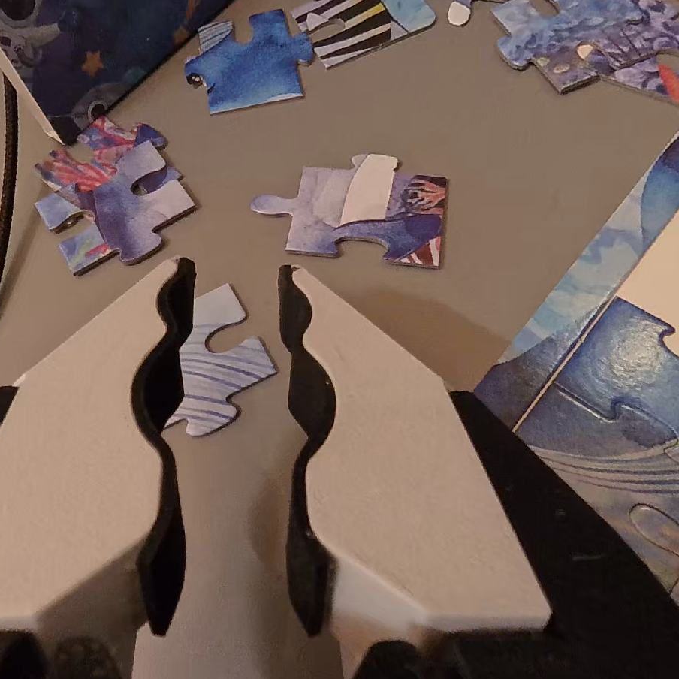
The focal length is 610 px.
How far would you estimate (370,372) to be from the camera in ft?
0.334

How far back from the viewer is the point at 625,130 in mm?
213

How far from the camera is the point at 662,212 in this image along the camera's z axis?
7.88 inches

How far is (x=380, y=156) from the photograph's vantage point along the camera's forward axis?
0.207 metres

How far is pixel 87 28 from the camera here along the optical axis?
19.2 cm

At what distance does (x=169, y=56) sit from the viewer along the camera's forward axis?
0.746 feet

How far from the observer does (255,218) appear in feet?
0.651

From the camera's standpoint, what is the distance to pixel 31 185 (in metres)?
0.202

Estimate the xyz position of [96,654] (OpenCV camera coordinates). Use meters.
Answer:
(-0.025, 0.031, 0.057)

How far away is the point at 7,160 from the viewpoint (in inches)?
7.44
